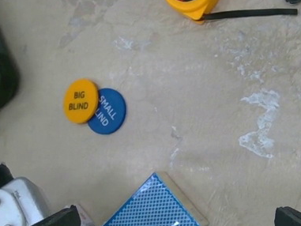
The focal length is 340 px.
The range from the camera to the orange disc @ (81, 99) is 0.377 metres.
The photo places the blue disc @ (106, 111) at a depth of 0.365 metres.
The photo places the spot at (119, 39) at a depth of 0.374 metres.
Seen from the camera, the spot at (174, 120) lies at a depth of 0.333 metres.
